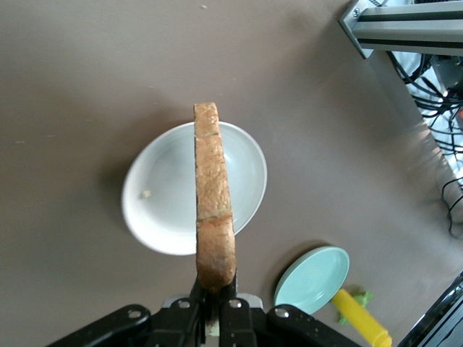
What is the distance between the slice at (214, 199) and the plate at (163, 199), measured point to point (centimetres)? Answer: About 24.9 centimetres.
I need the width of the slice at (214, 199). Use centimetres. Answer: About 1.7 centimetres.
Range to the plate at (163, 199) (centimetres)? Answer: About 37.6 centimetres.
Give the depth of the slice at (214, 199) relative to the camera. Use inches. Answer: About 5.6 inches.
